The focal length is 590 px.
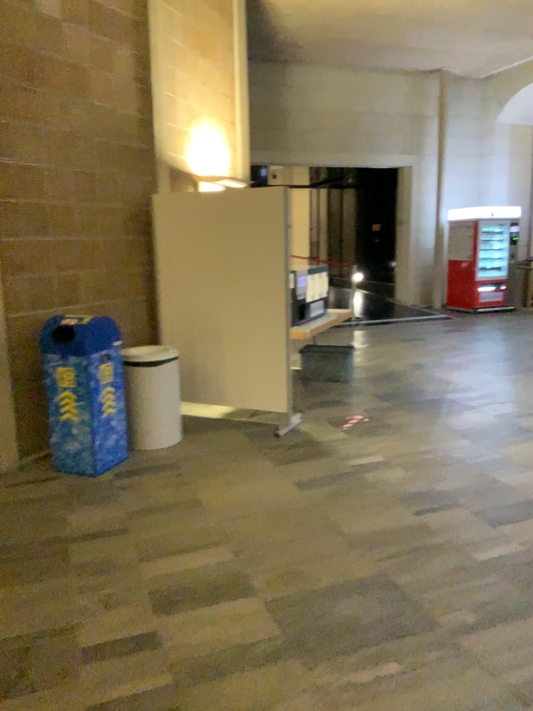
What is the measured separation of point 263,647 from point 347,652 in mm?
316

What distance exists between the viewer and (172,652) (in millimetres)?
2248

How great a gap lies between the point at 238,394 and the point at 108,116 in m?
2.42

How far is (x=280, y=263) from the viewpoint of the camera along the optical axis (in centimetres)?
471

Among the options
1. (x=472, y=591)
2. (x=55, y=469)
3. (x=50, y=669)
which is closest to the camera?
(x=50, y=669)

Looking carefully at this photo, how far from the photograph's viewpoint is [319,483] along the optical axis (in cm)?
379

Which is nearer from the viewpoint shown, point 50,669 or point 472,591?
point 50,669

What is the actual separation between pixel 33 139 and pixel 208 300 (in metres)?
1.74

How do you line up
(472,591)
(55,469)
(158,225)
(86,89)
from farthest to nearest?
(158,225), (86,89), (55,469), (472,591)

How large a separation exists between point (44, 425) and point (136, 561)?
60.5 inches

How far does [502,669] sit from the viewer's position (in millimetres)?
2117

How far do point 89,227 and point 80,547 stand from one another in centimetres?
249

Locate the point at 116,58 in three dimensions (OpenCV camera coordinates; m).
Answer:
(-1.17, -2.27, 4.66)

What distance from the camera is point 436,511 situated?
3363 mm

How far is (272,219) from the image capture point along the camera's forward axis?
15.2ft

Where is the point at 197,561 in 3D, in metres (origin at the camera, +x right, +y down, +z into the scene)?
(-0.33, 1.04, 2.90)

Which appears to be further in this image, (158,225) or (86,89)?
(158,225)

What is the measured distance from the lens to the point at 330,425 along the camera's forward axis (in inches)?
194

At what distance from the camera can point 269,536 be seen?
3.14 meters

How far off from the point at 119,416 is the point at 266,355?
1.30 metres

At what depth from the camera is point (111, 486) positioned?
383 cm

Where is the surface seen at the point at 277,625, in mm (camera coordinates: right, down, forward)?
(50, 1122, 2406)

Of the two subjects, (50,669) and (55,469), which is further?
(55,469)
